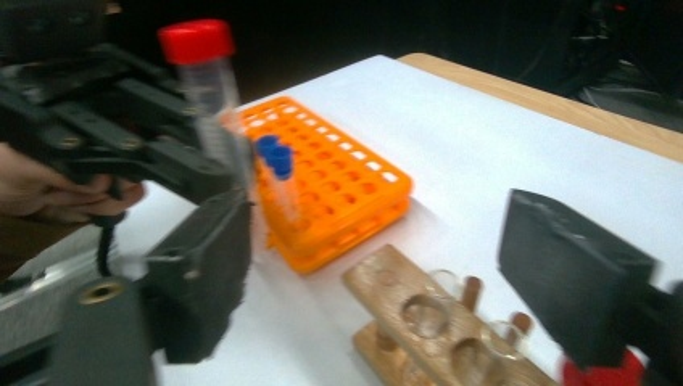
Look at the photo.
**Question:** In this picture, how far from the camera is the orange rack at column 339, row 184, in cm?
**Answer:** 30.7 centimeters.

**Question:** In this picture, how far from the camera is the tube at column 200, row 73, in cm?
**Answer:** 12.6 centimeters.

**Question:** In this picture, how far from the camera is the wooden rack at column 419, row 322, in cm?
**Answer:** 16.3 centimeters.

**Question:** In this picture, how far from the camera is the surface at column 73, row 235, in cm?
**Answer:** 36.0 centimeters.

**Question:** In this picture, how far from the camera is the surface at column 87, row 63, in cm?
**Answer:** 18.5 centimeters.

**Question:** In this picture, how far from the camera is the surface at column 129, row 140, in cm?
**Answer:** 15.1 centimeters.

